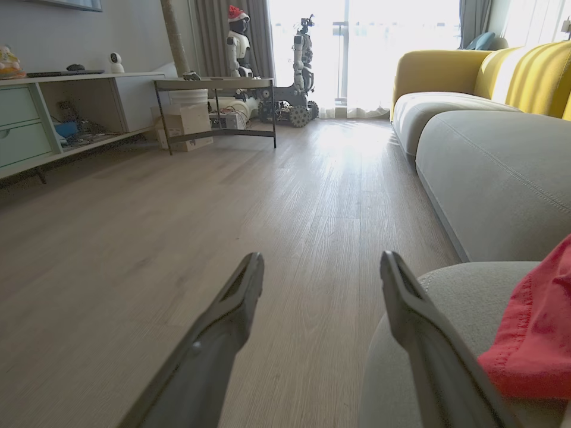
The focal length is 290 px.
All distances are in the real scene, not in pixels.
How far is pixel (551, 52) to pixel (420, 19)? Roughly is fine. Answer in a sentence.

The segment joining pixel (551, 52) and pixel (420, 19) has a length of 7 ft.

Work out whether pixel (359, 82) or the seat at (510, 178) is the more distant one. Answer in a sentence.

Between pixel (359, 82) and the seat at (510, 178), the greater distance from the camera belongs to pixel (359, 82).

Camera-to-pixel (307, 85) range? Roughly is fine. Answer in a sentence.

Relative to the camera, pixel (307, 85) sits at a depth of 10 ft.

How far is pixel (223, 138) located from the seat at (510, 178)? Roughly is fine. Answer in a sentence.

Measured in 3D, the distance from pixel (223, 138) to the seat at (510, 178) is 8 ft.

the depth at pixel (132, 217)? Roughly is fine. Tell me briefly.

Looking through the camera, pixel (132, 217) is about 4 ft away.

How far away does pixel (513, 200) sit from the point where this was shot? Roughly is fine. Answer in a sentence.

Seen from the camera, pixel (513, 200) lies at a depth of 2 ft.

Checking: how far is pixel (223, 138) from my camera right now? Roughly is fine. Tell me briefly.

Measured from the camera, pixel (223, 138) is 9 ft away.

